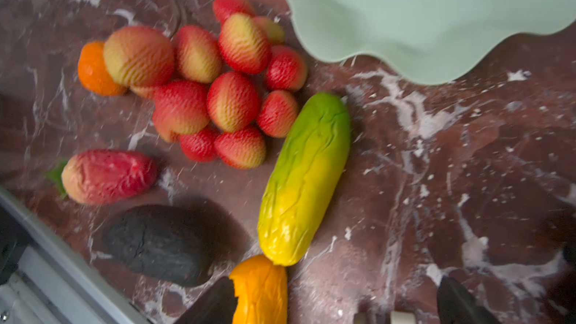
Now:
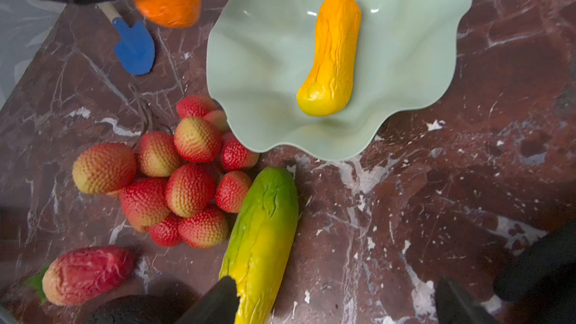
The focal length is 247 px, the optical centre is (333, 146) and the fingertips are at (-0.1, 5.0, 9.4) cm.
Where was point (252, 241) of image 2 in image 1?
[305, 167]
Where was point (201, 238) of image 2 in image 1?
[241, 157]
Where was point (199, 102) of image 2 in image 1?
[240, 4]
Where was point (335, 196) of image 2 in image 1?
[389, 137]
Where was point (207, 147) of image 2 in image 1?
[257, 55]
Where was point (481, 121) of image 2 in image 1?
[574, 79]
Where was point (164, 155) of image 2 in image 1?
[208, 55]
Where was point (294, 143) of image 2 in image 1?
[380, 54]
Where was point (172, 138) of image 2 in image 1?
[215, 37]
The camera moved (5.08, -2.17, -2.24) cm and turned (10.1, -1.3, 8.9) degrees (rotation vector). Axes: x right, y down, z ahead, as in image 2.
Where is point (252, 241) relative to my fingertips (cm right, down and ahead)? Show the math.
Match in image 1: (305, 167)
Lens distortion: small
Corrected for the turn = (305, 167) rotated by (-10.1, 1.3, -8.9) degrees = (317, 216)
Parallax in x = 317 - 252 = 65 px
Pixels from centre = 317 - 333 = -16 px
Depth = (focal length * move right - pixels from centre * move ahead) / parallax = (247 * 5.08 - (-16) * (-2.24)) / 65 = (1254.76 - 35.84) / 65 = 1218.92 / 65 = 18.8 cm
Right of the camera ≈ -6.2 cm
Down from the camera ≈ 6.8 cm
Offset = (right, down, depth) - fingertips = (-6.2, 6.8, 18.8) - (-0.1, 5.0, 9.4) = (-6.1, 1.8, 9.4) cm
If I closed now, would that point be between the fingertips? no
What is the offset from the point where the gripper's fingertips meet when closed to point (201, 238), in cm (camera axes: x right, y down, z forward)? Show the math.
Match in image 1: (241, 157)
Lens distortion: small
Corrected for the turn = (241, 157) rotated by (-10.1, 1.3, -8.9) degrees = (251, 215)
Parallax in x = 251 - 201 = 50 px
Pixels from centre = 251 - 333 = -82 px
Depth = (focal length * move right - pixels from centre * move ahead) / parallax = (247 * 5.08 - (-82) * (-2.24)) / 50 = (1254.76 - 183.68) / 50 = 1071.08 / 50 = 21.4 cm
Right of the camera ≈ -11.4 cm
Down from the camera ≈ 7.5 cm
Offset = (right, down, depth) - fingertips = (-11.4, 7.5, 21.4) - (-0.1, 5.0, 9.4) = (-11.3, 2.5, 12.0) cm
If I closed now, would that point be between the fingertips? no
